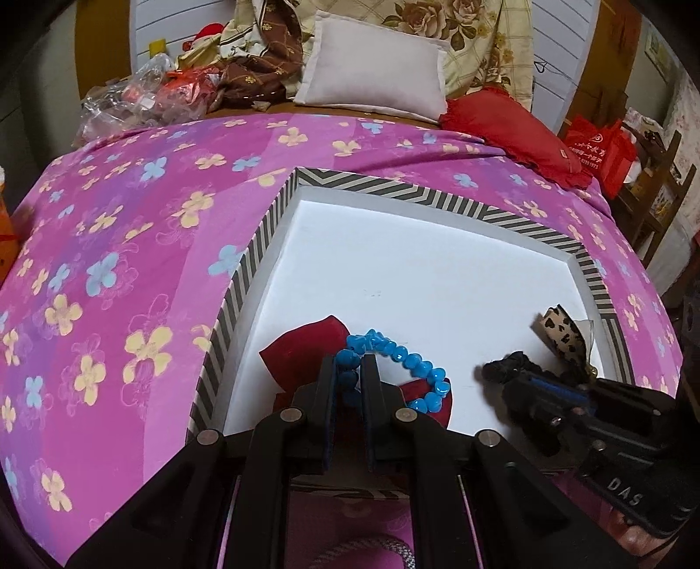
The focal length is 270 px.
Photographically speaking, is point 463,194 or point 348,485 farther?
point 463,194

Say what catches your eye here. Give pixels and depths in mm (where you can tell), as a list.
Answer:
- dark red fabric bow (302,355): 130 mm
- pink floral bedsheet (109,245)

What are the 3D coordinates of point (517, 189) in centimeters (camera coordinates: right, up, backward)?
(27.0, 16.9, -35.0)

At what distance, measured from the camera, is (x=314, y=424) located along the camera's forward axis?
0.254 ft

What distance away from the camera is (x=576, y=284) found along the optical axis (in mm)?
229

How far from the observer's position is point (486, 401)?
0.493 feet

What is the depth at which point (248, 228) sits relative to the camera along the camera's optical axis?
0.687 ft

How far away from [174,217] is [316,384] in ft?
0.69

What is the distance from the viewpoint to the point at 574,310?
0.682 ft

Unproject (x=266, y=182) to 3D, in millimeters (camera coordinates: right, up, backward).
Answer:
(-79, 105, -231)

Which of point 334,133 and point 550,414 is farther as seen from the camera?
point 334,133

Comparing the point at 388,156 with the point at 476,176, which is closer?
the point at 388,156

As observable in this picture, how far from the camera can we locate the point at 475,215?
230 millimetres

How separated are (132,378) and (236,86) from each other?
675 mm

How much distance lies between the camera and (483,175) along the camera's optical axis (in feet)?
1.15

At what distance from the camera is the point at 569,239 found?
0.734 ft

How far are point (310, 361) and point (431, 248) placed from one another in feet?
0.49

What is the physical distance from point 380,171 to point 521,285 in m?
0.20
